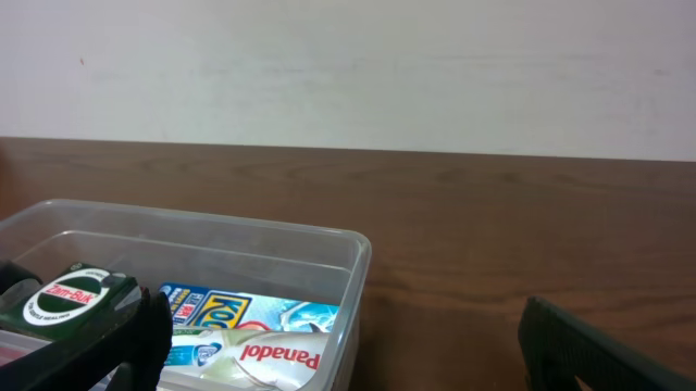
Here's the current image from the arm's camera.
**Question:** Vertical misalignment, gripper frame, to the Panadol packet at 276,355: how much and which way? Give it in mm. Roughly is fine.
**Answer:** Down 104 millimetres

**Question:** Range to the tin at 66,302? Give it in mm. Roughly is fine.
**Answer:** 259 millimetres

**Question:** Looking at this photo, what's the depth of the Panadol packet at 276,355? Give it in mm. Roughly is fine.
**Answer:** 210 millimetres

